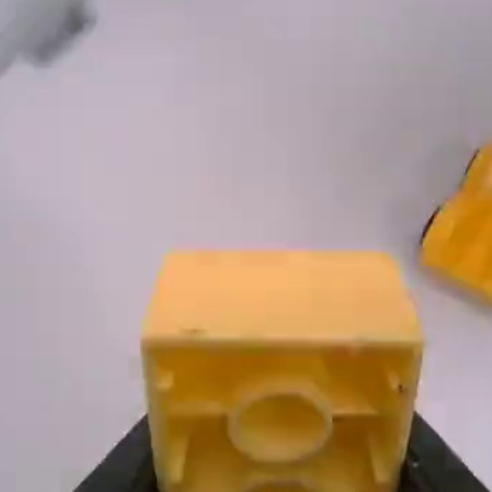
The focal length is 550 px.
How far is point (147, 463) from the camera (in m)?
0.070
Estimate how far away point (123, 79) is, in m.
0.420
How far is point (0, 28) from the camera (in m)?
0.448
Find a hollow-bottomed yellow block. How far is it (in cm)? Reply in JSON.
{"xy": [286, 297], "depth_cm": 7.3}
